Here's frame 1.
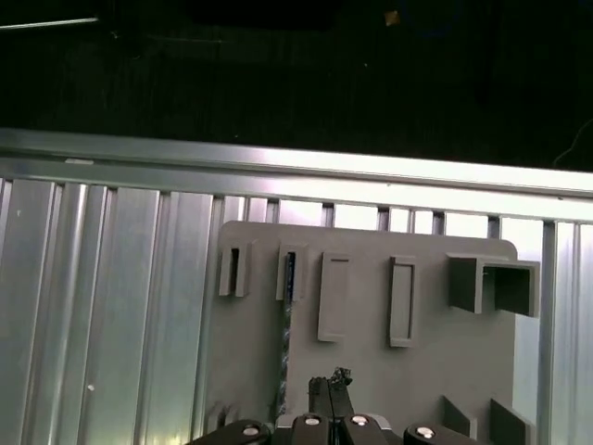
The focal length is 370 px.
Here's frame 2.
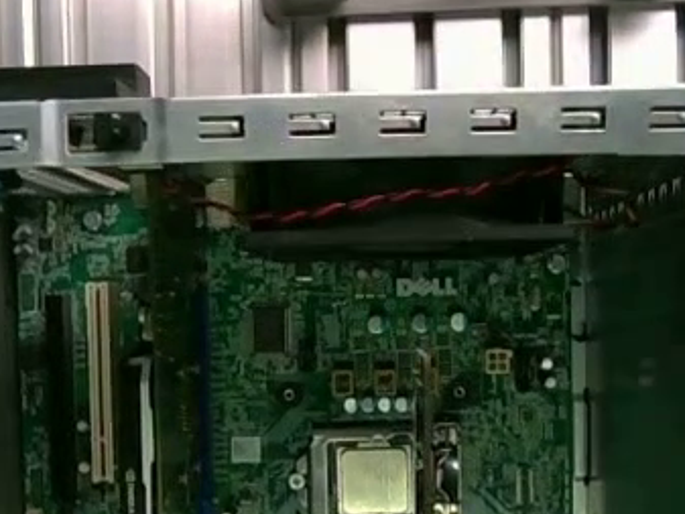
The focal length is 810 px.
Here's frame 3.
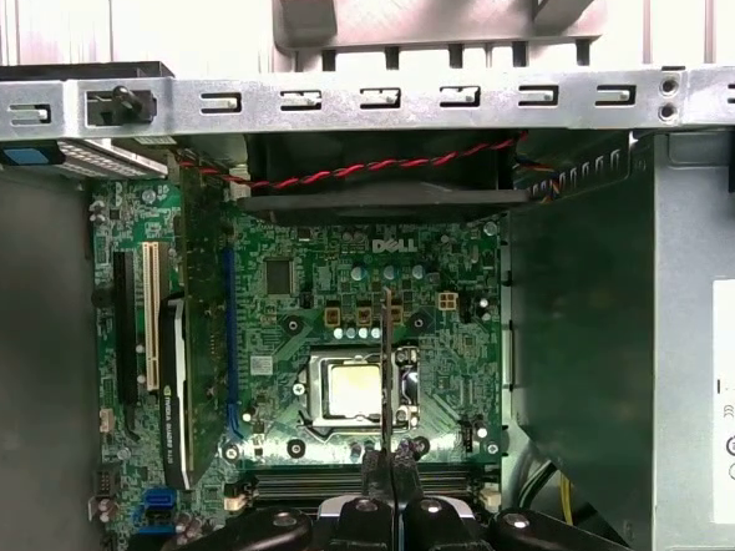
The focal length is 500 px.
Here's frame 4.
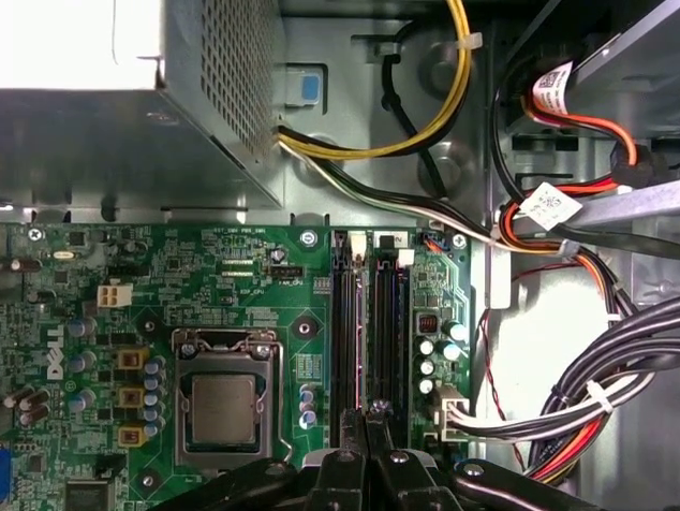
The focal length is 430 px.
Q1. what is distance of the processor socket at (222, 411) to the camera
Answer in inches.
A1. 7.8 inches

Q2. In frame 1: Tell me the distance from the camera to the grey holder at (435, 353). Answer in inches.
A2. 9.9 inches

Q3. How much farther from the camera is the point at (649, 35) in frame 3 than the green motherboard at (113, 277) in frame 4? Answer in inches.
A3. 4.0 inches

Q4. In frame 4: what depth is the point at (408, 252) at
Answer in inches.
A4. 7.3 inches

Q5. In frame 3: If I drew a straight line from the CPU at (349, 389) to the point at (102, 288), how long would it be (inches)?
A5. 6.3 inches

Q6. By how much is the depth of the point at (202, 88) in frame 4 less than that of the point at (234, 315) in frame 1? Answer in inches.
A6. 6.7 inches

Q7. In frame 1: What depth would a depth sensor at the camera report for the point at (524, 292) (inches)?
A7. 8.7 inches

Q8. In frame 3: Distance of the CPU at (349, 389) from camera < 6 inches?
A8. No

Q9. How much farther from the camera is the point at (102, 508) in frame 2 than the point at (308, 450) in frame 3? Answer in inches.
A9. 2.1 inches

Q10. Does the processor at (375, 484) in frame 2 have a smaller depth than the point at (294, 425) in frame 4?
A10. No

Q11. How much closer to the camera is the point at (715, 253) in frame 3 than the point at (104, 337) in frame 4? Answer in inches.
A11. 2.0 inches

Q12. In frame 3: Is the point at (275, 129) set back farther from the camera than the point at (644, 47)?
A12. No

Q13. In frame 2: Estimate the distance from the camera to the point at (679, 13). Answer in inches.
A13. 14.6 inches

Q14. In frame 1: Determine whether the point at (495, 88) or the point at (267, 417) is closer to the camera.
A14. The point at (267, 417)

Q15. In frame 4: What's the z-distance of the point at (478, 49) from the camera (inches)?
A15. 8.5 inches

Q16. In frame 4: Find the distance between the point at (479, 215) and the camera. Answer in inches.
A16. 8.6 inches

